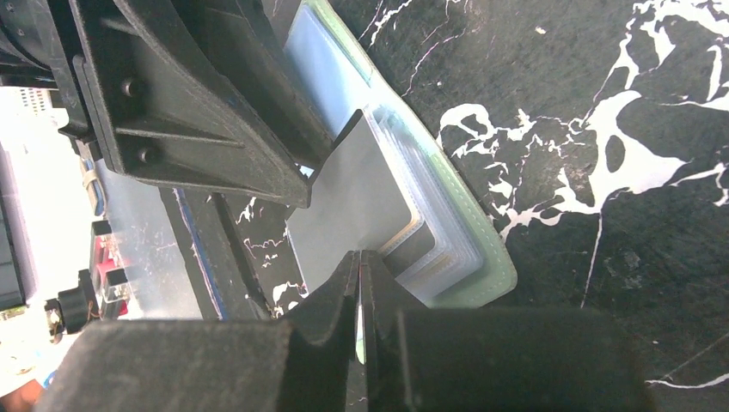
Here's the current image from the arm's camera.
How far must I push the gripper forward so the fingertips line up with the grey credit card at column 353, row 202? approximately 2.5 cm
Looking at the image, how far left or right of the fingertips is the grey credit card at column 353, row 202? 0.3 cm to the left
